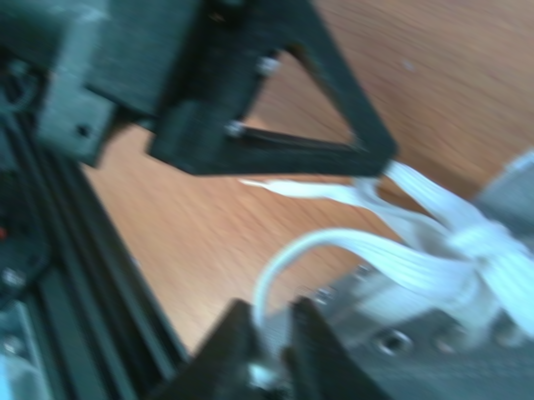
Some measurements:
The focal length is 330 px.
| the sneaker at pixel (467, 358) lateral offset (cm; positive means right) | 5.6 |
